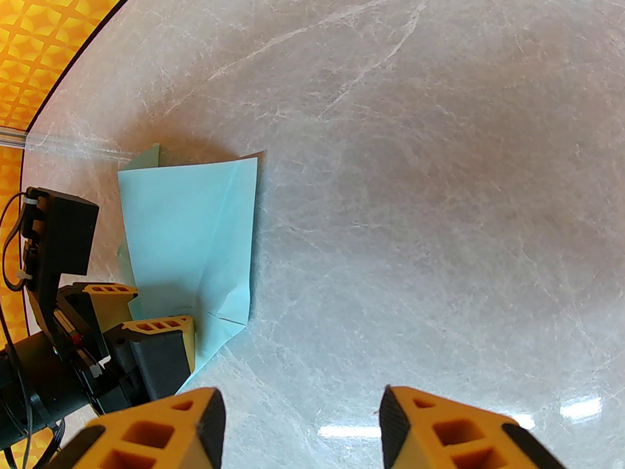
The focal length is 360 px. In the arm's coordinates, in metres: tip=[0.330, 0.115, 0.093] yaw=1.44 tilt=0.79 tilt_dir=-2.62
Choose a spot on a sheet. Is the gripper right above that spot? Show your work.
Sheet: at (187, 231)
Where the gripper would land: (396, 331)
Error right in the picture ≈ -0.147 m
Error up in the picture ≈ 0.056 m
Picture right, in the arm's axes = (cos(yaw), sin(yaw)) = (cos(1.44), sin(1.44)) = (0.130, 0.991)
Picture up, in the arm's axes = (-sin(yaw), cos(yaw)) = (-0.991, 0.130)
Move = error right × picture right + error up × picture up = -0.147 × (0.130, 0.991) + 0.056 × (-0.991, 0.130) = (-0.075, -0.138) m
New position = tip + move = (0.330, 0.115) + (-0.075, -0.138) = (0.255, -0.023) m
Distance to move = √((-0.075)² + (-0.138)²) = 0.157 m
Lined up (within 0.02 m)? 0.157 ≥ 0.02, so no
